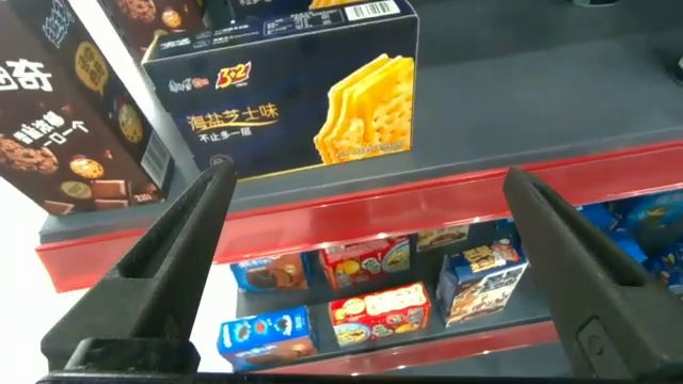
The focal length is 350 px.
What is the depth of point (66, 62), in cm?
17.6
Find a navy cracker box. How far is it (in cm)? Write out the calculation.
Position in the image: (285, 89)
Edges: (170, 112), (415, 72)
Size in pixels = sqrt((415 - 170)^2 + (112 - 72)^2) = 248 px
Physical size: about 14.8 cm
Distance from the camera = focal length * physical size / size in pixels = 350 * 14.8 / 248 = 20.9 cm
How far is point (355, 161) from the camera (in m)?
0.258
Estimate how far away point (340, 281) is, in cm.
57.5
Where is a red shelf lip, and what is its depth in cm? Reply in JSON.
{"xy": [459, 347], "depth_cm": 53.3}
